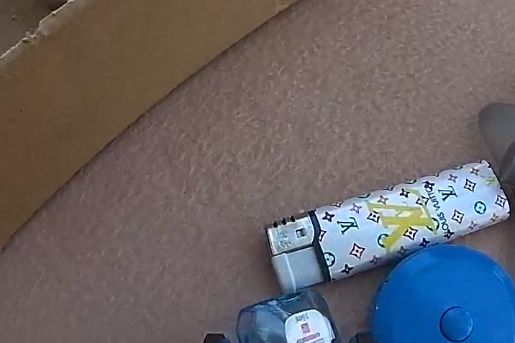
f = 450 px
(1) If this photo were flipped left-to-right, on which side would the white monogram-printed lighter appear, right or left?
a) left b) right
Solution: a) left
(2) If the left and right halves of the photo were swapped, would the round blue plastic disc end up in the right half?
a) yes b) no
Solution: b) no
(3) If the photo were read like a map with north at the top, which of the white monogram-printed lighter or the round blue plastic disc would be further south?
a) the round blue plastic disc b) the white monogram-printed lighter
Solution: a) the round blue plastic disc
